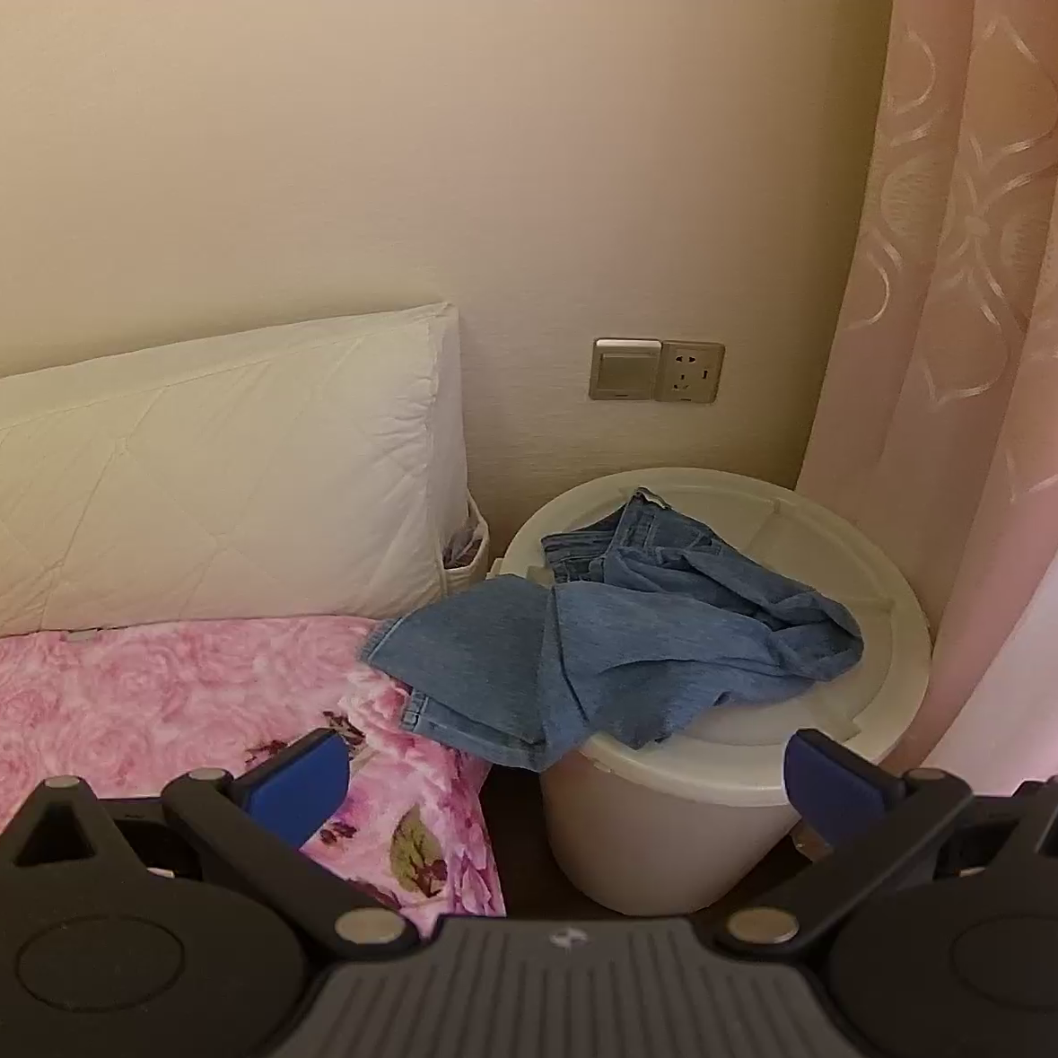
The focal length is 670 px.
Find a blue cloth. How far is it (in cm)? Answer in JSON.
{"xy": [658, 625], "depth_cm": 53.4}
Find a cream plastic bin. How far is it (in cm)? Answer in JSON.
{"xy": [662, 828], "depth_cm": 64.9}
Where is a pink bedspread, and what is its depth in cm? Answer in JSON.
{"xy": [413, 824], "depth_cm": 51.2}
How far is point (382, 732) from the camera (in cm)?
57.2
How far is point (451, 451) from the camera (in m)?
0.727
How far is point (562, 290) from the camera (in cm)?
71.7
